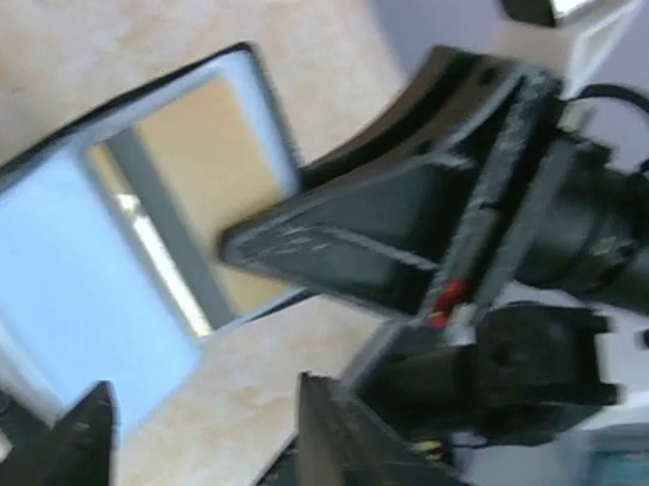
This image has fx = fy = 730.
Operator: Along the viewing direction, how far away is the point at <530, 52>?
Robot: Roughly 28.7 centimeters.
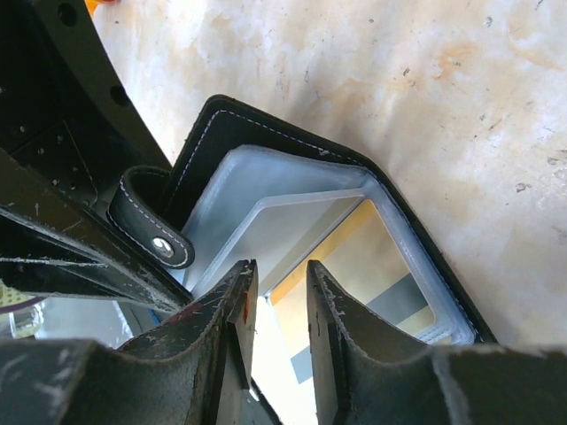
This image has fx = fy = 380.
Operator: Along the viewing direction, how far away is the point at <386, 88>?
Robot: Roughly 15.4 centimeters.
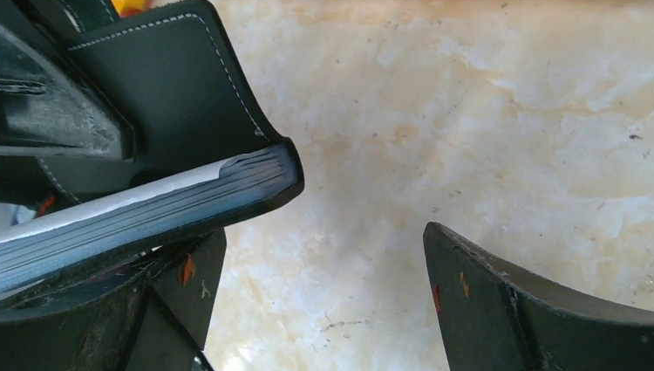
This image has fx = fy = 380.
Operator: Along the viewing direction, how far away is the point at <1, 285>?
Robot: Roughly 10.1 centimeters.
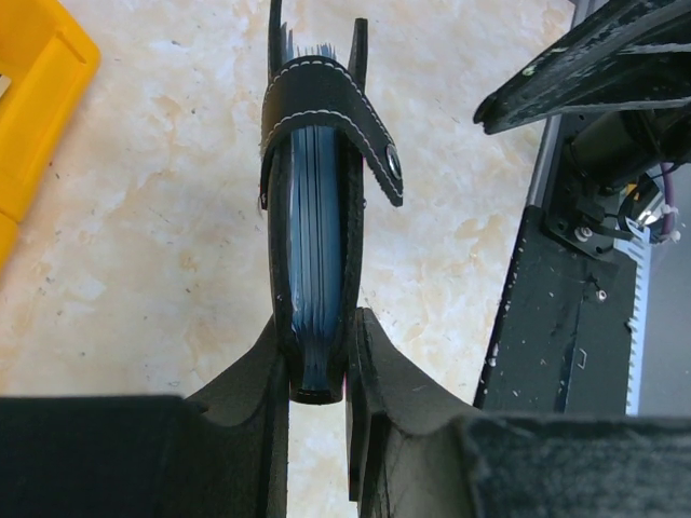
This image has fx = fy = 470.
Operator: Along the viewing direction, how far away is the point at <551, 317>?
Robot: Roughly 36.4 centimeters.
